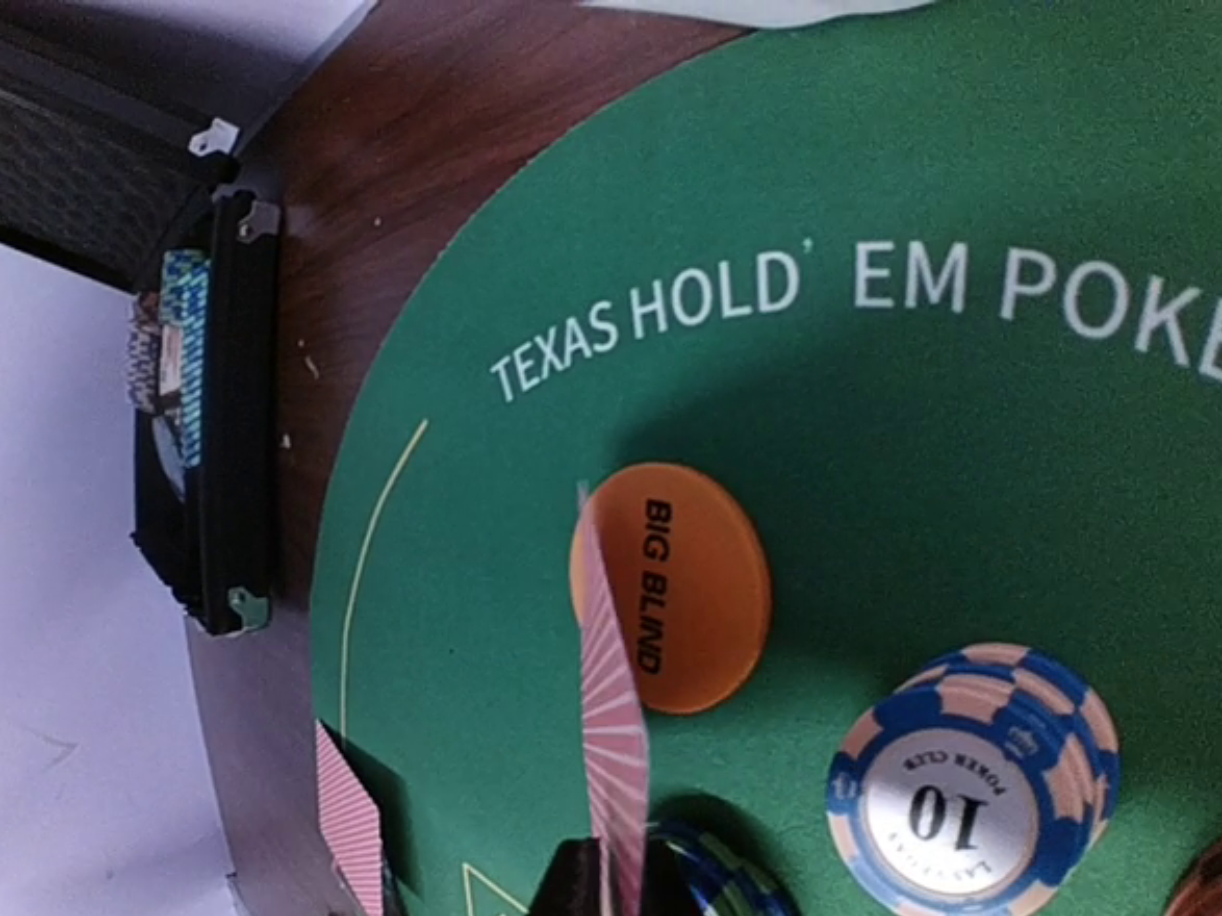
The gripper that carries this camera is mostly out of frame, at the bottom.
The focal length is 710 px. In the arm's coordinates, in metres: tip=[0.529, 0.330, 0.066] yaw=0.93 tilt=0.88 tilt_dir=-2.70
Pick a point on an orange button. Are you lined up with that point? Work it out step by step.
Orange button: pixel (690, 581)
Going straight down, the gripper lands at: (779, 781)
Error right in the picture: about -0.018 m
Error up in the picture: about 0.037 m
Picture right, in the arm's axes = (cos(yaw), sin(yaw)) = (cos(0.93), sin(0.93)) = (0.598, 0.802)
Picture up, in the arm's axes = (-sin(yaw), cos(yaw)) = (-0.802, 0.598)
Move = error right * picture right + error up * picture up = -0.018 * (0.598, 0.802) + 0.037 * (-0.802, 0.598) = (-0.040, 0.008) m
Goal = tip + move = (0.529, 0.330) + (-0.040, 0.008) = (0.489, 0.338) m
Distance to move = sqrt((-0.040)^2 + 0.008^2) = 0.041 m
Lined up (within 0.02 m)? 0.041 >= 0.02, so no
